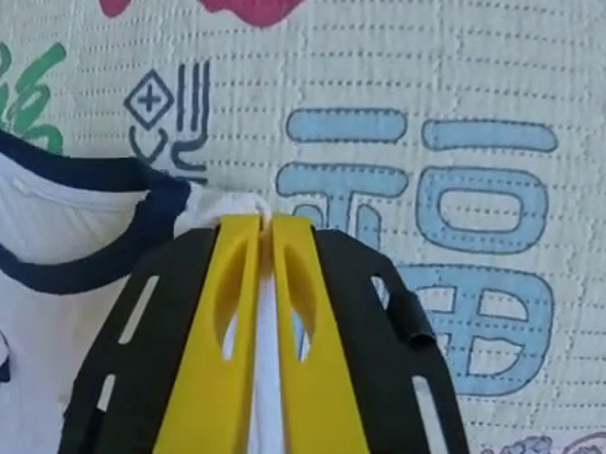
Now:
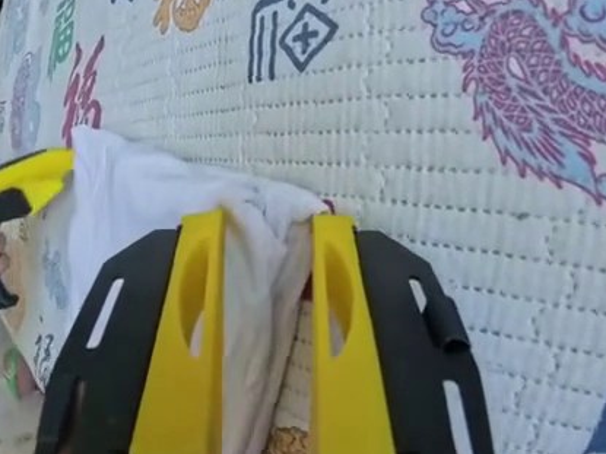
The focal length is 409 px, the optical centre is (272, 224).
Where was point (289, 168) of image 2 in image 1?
out of view
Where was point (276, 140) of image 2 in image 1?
out of view
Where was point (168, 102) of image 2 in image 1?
out of view
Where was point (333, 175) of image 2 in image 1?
out of view
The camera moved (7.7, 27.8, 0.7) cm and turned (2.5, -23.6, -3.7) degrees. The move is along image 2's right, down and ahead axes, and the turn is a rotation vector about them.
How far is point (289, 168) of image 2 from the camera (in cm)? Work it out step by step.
In image 1: out of view, so can't triangulate
Depth by eye ≈ 17.4 cm
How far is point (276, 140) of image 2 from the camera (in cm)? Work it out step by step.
In image 1: out of view, so can't triangulate
Depth by eye ≈ 17.9 cm
